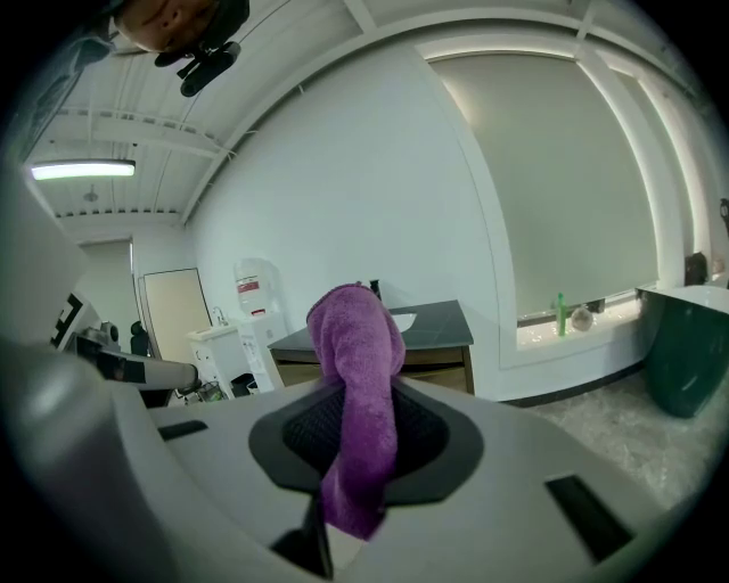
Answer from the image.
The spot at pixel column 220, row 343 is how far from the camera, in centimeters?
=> 140.2 cm
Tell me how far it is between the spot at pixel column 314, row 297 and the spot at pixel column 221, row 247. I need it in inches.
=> 63.5 in
